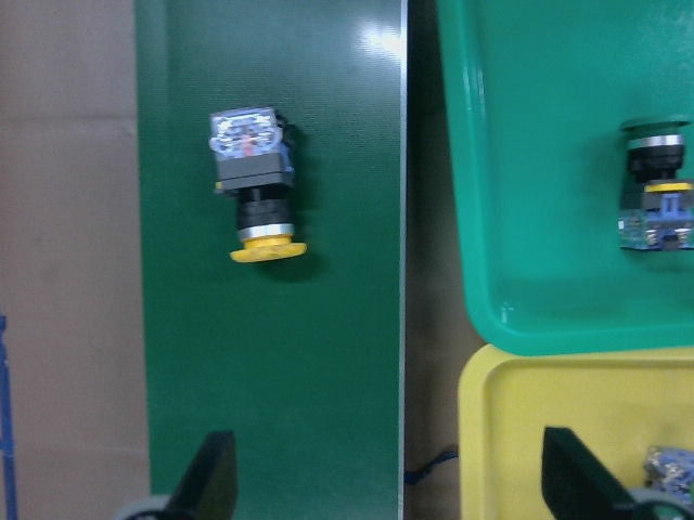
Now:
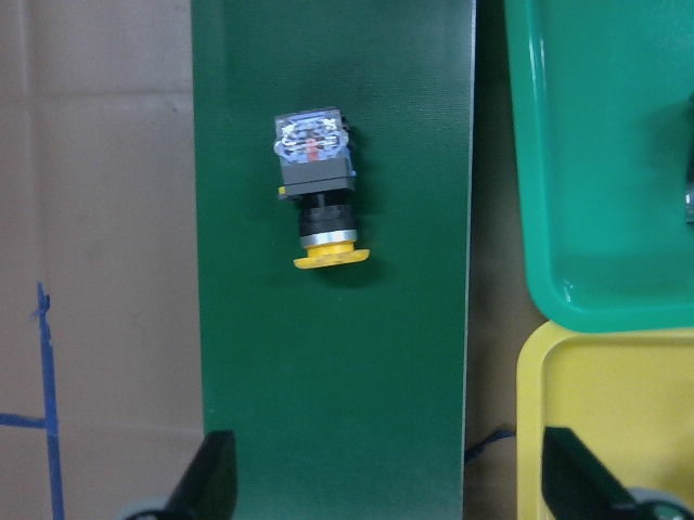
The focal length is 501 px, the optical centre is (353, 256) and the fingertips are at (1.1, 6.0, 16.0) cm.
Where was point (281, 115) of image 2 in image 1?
[217, 112]
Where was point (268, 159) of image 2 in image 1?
[206, 158]
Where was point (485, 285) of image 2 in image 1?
[428, 306]
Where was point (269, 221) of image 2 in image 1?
[208, 216]
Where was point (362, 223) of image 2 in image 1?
[301, 219]
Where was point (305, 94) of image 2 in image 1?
[242, 96]
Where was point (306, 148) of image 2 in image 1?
[241, 144]
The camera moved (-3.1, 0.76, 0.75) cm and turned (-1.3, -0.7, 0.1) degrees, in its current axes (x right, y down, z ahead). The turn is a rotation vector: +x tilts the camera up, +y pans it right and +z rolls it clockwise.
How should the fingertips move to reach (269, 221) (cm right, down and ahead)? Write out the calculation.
Same point in image 1: (208, 216)
Lens distortion: small
Corrected for the turn = (208, 216) rotated by (1.3, 0.7, -0.1) degrees = (214, 205)
Shift in x = 214 - 269 = -55 px
Pixels from centre = 214 - 353 = -139 px
Depth = (focal length * move right - pixels from centre * move ahead) / shift = (501 * (-3.1) - (-139) * 0.75) / (-55) = (-1553.1 - (-104.25)) / (-55) = -1448.85 / (-55) = 26.3 cm
Right of the camera = (x - centre x) * depth / focal length = (269 - 353) * 26.3 / 501 = -4.4 cm
Down from the camera = (y - centre y) * depth / focal length = (221 - 256) * 26.3 / 501 = -1.8 cm
From the fingertips = (right, down, depth) - fingertips = (-4.4, -1.8, 26.3) - (1.1, 6.0, 16.0) = (-5.5, -7.8, 10.3) cm
If I closed now, would that point be between the fingertips? no
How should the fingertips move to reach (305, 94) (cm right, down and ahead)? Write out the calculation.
Same point in image 1: (242, 96)
Lens distortion: small
Corrected for the turn = (242, 96) rotated by (1.3, 0.7, -0.1) degrees = (247, 84)
Shift in x = 247 - 305 = -58 px
Pixels from centre = 247 - 353 = -106 px
Depth = (focal length * move right - pixels from centre * move ahead) / shift = (501 * (-3.1) - (-106) * 0.75) / (-58) = (-1553.1 - (-79.5)) / (-58) = -1473.6 / (-58) = 25.4 cm
Right of the camera = (x - centre x) * depth / focal length = (305 - 353) * 25.4 / 501 = -2.4 cm
Down from the camera = (y - centre y) * depth / focal length = (94 - 256) * 25.4 / 501 = -8.2 cm
From the fingertips = (right, down, depth) - fingertips = (-2.4, -8.2, 25.4) - (1.1, 6.0, 16.0) = (-3.5, -14.2, 9.4) cm
If I closed now, would that point be between the fingertips? no
